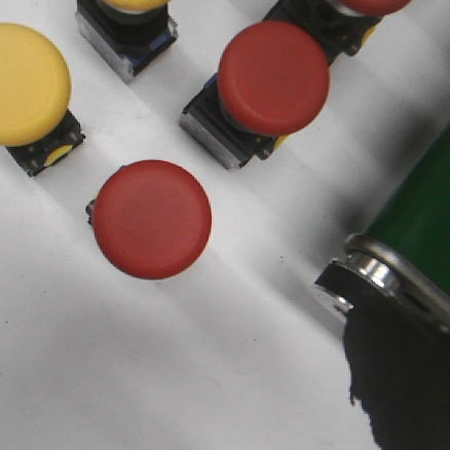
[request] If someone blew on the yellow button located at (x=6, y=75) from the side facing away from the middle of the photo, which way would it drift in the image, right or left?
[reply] right
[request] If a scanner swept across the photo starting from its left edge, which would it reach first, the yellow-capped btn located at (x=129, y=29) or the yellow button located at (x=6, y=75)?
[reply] the yellow button
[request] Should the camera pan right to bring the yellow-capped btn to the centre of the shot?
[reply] no
